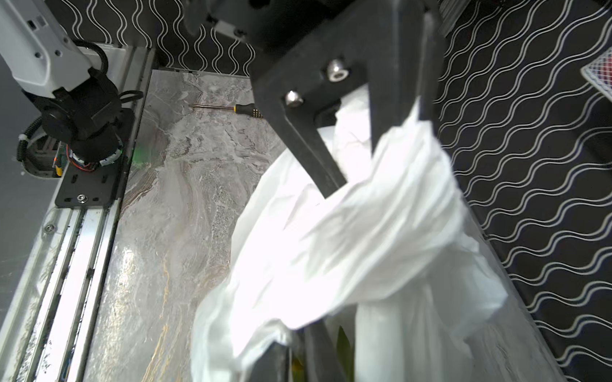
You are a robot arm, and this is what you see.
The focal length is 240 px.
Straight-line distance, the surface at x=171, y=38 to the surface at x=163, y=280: 513 millimetres.
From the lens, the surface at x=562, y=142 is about 459 millimetres away.
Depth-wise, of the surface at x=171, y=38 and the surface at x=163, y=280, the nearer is the surface at x=163, y=280.
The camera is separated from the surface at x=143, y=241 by 361 millimetres.
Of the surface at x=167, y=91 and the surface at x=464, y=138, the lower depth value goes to the surface at x=167, y=91.
